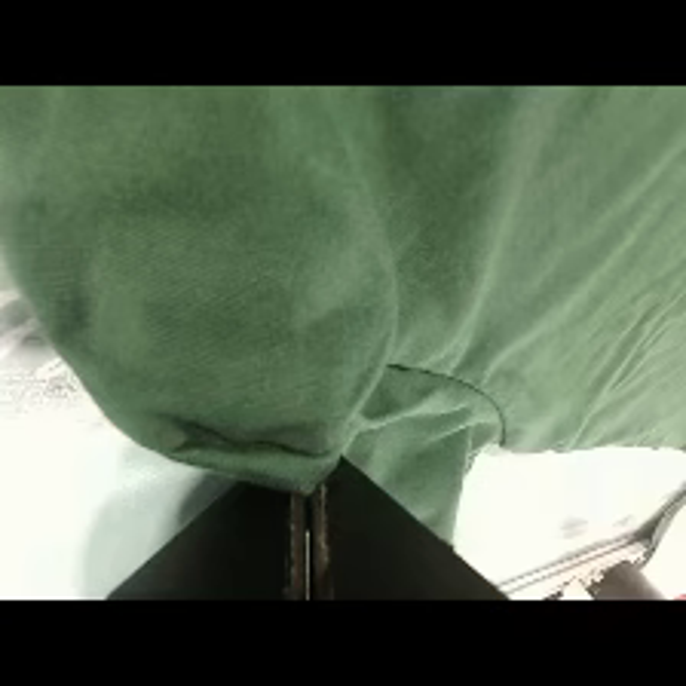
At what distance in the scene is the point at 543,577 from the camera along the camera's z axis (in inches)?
21.73

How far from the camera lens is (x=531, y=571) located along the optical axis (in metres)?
0.515

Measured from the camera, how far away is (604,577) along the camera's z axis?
69.0 cm

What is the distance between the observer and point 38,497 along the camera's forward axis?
0.166m
